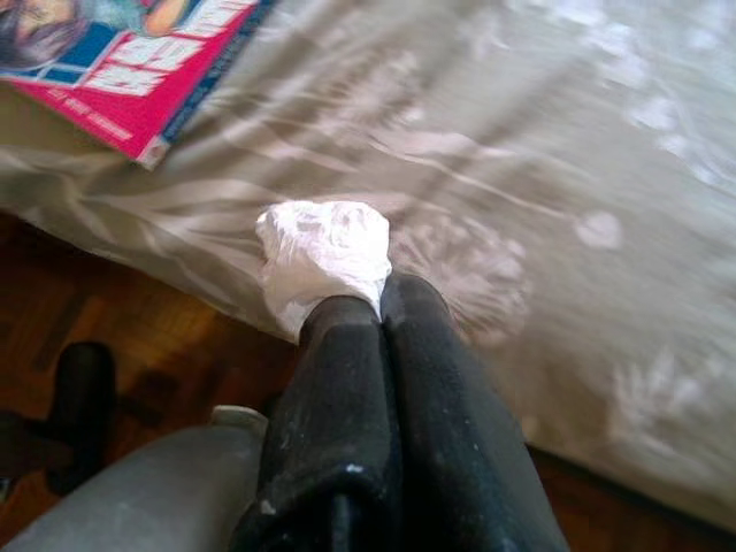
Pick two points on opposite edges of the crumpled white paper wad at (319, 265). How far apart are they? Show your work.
Real size ≈ 2.8 cm
Edge pixels: (261, 271), (388, 260)
Size in the image = √((388 - 261)² + (271 - 260)²) = 127 px
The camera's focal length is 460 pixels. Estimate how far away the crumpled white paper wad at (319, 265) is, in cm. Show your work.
Depth = focal length × real size / size in the image = 460 × 2.8 / 127 = 10.1 cm
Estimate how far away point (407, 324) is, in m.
0.074
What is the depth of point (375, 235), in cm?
10.1
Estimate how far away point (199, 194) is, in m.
0.252
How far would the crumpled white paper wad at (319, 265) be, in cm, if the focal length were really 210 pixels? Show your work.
Depth = focal length × real size / size in the image = 210 × 2.8 / 127 = 4.6 cm
